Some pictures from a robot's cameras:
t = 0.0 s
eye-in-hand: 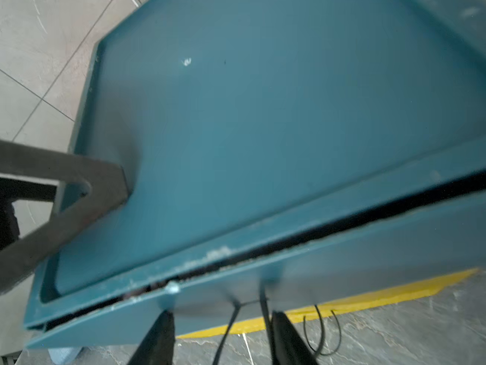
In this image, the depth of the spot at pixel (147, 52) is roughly 14.6 centimeters.
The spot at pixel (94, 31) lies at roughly 46.3 centimeters from the camera.
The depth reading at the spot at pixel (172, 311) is 8.7 centimeters.
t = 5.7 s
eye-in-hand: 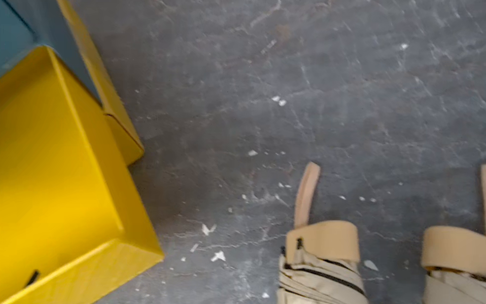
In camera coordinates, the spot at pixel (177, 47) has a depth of 37.1 centimeters.
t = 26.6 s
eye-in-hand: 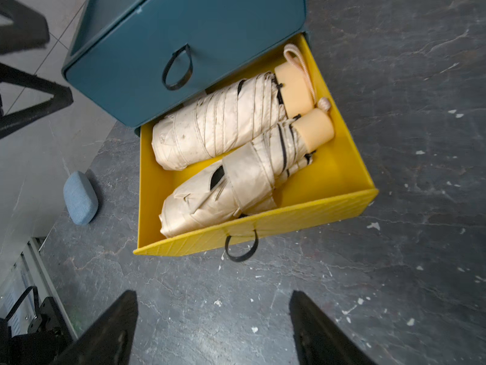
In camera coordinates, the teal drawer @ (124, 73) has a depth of 15.8 centimeters.
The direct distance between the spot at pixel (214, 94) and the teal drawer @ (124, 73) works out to 8.8 centimeters.
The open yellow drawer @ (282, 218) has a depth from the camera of 15.0 centimeters.
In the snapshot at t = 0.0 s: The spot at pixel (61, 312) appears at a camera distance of 9.0 centimeters.
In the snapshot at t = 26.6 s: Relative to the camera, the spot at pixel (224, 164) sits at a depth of 17.6 centimeters.
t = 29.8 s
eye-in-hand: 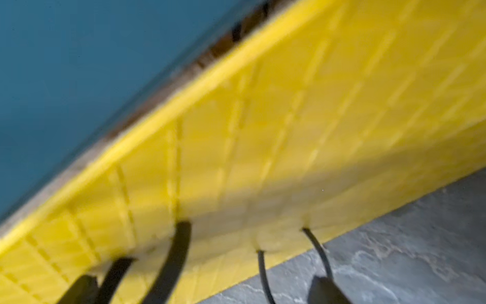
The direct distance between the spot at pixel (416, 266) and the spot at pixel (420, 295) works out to 1.0 centimeters.
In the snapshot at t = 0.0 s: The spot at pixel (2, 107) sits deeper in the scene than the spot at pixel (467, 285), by 16.5 centimeters.
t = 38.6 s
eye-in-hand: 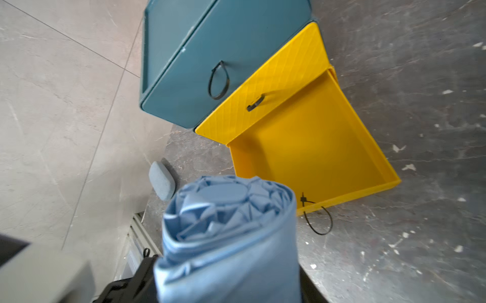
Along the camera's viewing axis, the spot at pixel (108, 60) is 50.7 centimeters out.
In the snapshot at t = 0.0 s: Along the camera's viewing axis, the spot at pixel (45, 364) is 38.7 centimeters out.
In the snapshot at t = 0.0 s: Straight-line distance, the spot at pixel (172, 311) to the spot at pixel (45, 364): 48.2 centimeters.
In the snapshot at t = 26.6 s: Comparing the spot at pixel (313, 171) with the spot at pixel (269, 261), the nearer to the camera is the spot at pixel (313, 171).
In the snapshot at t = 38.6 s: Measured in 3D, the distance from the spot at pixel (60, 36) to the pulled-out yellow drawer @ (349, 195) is 70.2 centimeters.
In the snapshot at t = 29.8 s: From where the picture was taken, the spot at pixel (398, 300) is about 16.2 centimeters away.
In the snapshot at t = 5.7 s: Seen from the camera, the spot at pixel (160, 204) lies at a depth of 29.9 centimeters.
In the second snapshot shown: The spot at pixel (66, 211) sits 21.5 centimeters from the camera.
